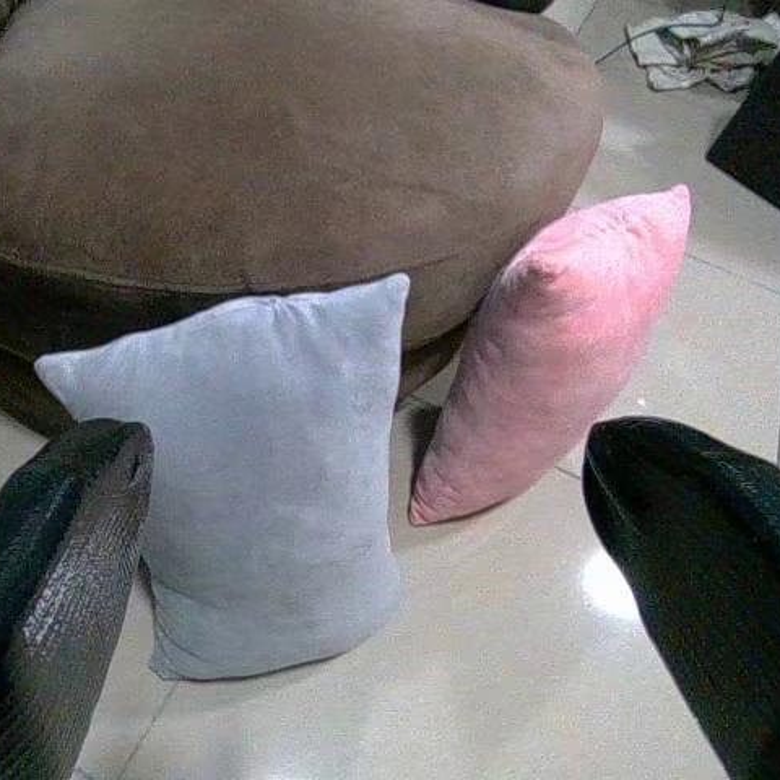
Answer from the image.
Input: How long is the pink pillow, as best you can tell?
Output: Estimated 16 inches.
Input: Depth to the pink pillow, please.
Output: 23 inches or so.
